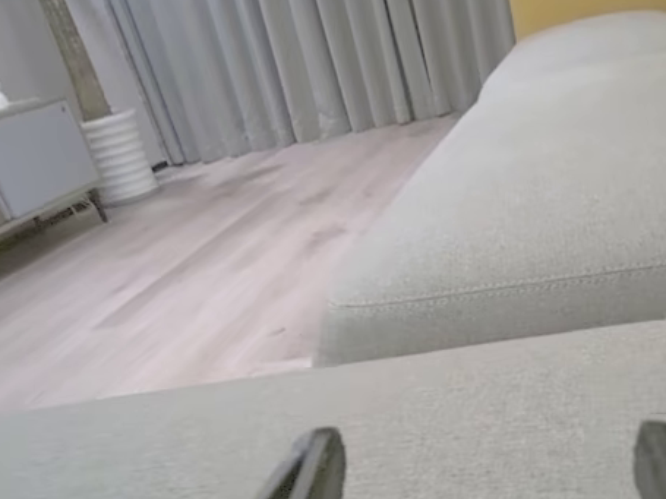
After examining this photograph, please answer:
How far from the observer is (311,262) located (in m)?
1.969

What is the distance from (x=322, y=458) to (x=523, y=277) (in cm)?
51.6

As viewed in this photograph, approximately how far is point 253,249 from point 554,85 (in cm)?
120.2

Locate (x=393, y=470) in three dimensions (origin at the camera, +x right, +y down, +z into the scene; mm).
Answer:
(23, 90, 290)

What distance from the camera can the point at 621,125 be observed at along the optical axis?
85.2 centimetres

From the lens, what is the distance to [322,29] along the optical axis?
3.815 meters

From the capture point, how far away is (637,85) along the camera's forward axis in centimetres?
108.2

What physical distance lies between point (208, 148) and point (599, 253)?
3750 millimetres

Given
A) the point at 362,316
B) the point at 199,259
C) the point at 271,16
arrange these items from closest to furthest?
the point at 362,316
the point at 199,259
the point at 271,16

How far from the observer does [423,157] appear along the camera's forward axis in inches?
114.57

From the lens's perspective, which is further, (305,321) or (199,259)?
(199,259)

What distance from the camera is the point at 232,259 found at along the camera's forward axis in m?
2.194

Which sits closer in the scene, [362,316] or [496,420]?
[496,420]

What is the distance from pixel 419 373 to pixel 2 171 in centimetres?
268.8

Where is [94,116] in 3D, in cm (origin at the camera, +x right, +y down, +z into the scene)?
(-99.7, -54.5, 351.8)

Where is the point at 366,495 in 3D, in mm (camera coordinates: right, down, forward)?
(12, 97, 278)

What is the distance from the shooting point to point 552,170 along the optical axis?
0.739 meters

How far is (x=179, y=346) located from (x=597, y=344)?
1.377 metres

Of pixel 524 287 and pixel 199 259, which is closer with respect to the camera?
pixel 524 287

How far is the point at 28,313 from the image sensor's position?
223.4cm

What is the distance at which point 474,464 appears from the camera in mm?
277

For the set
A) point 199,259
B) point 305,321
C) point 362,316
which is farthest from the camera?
point 199,259

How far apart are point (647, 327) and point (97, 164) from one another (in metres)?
3.235
